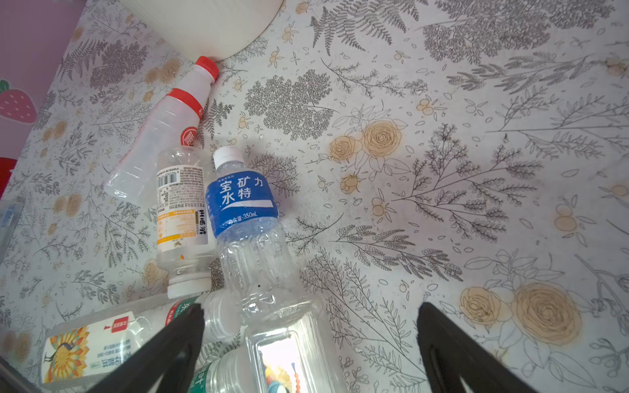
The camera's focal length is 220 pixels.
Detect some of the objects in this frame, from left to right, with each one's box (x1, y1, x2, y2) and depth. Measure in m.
white round container: [121, 0, 282, 61]; 0.290 m
white bottle red cap: [196, 56, 219, 81]; 0.305 m
blue label water bottle: [206, 146, 304, 325]; 0.206 m
white bottle red cap: [213, 146, 244, 169]; 0.234 m

